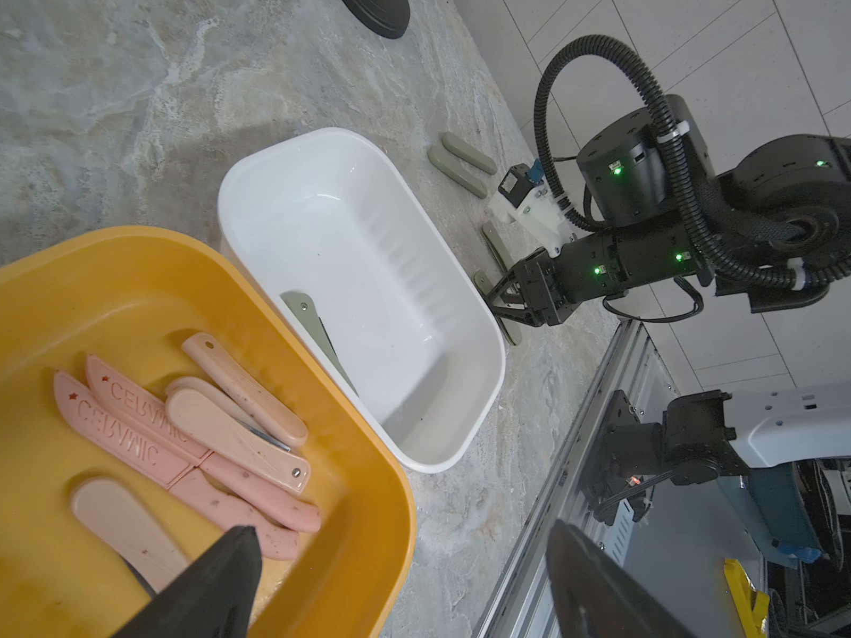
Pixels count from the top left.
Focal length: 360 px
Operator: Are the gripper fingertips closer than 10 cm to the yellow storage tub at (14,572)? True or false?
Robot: false
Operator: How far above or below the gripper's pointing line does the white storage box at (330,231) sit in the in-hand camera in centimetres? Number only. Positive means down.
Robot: -1.7
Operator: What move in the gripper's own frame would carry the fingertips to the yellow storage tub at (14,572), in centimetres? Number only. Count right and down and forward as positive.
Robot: (-18.2, 7.9, 3.6)
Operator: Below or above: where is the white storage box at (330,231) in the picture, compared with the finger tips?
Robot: above
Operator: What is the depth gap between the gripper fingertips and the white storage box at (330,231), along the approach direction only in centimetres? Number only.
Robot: 25.9
